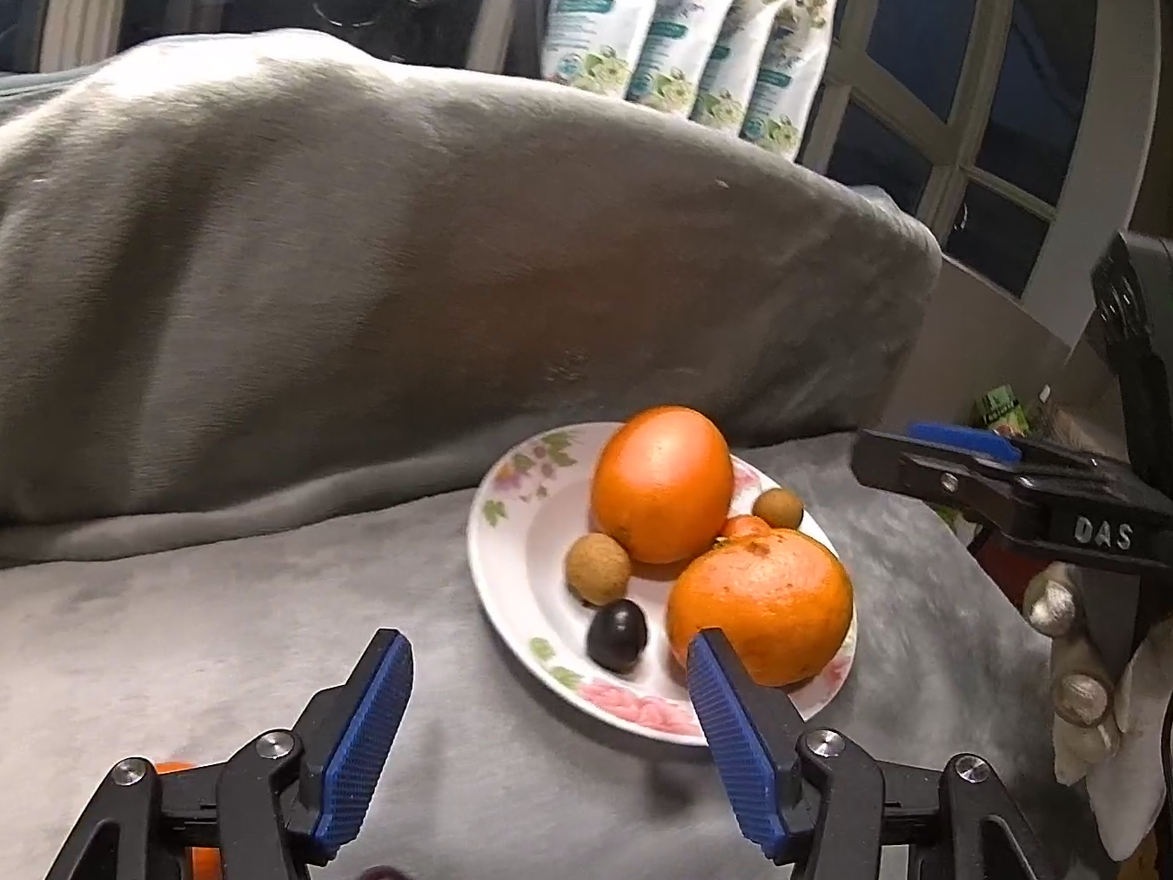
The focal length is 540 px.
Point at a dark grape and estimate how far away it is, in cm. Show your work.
Pixel: (616, 634)
Opposite edges: (591, 622), (645, 648)
Apparent size = sqrt((645 - 591)^2 + (648 - 622)^2) = 60 px
Physical size: about 2.3 cm
Distance from the camera = focal length * physical size / apparent size = 540 * 2.3 / 60 = 20.7 cm
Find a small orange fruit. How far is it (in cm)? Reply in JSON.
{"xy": [204, 864], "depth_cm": 10.2}
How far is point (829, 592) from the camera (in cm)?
16.0
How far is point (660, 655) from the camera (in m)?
0.213
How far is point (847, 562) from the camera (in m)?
0.282
